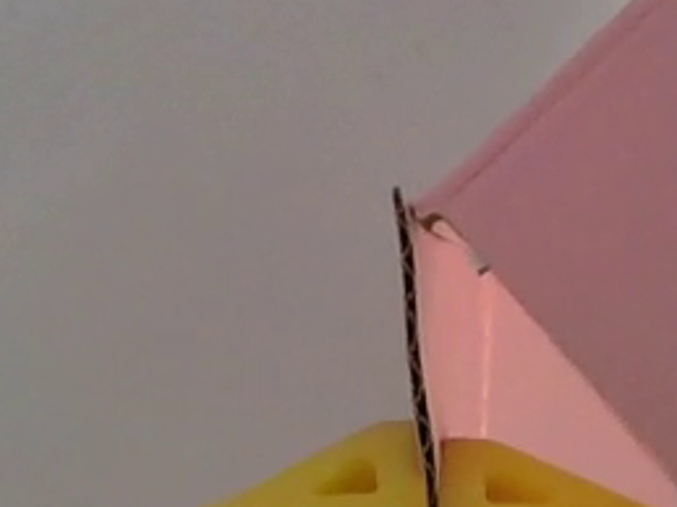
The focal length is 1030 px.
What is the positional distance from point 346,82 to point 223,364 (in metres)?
0.09

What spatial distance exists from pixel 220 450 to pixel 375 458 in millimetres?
164

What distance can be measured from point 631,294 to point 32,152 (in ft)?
0.68

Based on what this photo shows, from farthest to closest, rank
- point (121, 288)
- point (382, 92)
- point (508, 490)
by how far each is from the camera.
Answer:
point (382, 92) → point (121, 288) → point (508, 490)

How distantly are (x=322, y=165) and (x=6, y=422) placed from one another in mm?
105

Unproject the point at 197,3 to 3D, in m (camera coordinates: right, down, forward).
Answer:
(-0.040, -0.071, 0.291)

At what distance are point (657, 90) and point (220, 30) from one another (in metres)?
0.23

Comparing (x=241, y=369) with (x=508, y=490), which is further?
(x=241, y=369)

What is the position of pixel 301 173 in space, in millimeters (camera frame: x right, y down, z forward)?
(-10, -22, 283)

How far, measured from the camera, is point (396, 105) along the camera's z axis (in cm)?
30.5

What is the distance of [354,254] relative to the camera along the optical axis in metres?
0.28

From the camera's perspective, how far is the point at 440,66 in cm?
31.8

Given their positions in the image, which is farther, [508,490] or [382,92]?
[382,92]

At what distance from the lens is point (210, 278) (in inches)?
10.28

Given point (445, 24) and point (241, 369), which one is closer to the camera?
point (241, 369)

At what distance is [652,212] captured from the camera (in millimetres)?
72

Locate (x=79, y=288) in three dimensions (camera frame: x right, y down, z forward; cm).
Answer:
(-5.9, 0.7, 24.8)

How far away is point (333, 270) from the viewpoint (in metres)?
0.28

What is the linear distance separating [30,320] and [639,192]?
0.627 ft

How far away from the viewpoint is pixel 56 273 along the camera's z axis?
247mm

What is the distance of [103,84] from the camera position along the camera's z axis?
0.27 metres

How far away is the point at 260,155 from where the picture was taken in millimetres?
280

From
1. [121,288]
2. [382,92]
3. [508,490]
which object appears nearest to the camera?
[508,490]
